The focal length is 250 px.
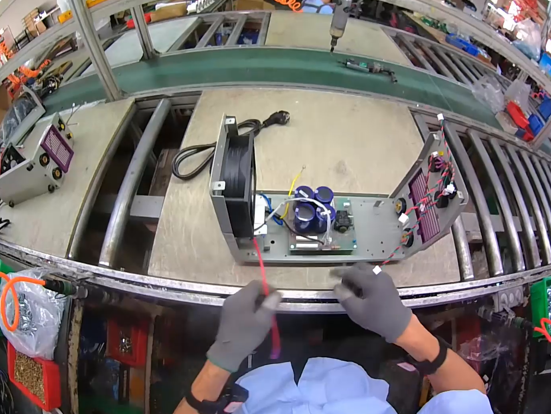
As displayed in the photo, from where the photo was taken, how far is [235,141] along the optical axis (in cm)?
33.1

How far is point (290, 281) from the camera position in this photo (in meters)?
0.44

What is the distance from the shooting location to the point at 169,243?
1.570 feet

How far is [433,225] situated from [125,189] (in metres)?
0.71

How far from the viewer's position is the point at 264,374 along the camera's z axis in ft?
1.49

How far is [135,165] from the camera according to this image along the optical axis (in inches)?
23.52

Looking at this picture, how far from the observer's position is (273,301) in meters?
0.36

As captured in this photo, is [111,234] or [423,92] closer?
[111,234]

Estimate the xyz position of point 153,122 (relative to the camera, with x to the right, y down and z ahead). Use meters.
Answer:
(-0.385, -0.272, 0.680)

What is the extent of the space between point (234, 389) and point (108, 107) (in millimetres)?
980

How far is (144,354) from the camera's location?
2.120 ft

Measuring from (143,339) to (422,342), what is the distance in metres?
0.82

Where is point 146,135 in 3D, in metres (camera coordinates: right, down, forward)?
(-0.389, -0.218, 0.650)

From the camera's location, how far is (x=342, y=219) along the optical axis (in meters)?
0.45

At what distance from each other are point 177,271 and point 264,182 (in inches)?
10.61

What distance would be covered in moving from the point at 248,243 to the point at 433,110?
0.86 meters

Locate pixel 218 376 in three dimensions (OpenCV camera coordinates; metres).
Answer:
(-0.083, 0.245, 0.288)

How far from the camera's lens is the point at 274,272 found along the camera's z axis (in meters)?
0.46

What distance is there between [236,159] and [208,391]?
0.35 meters
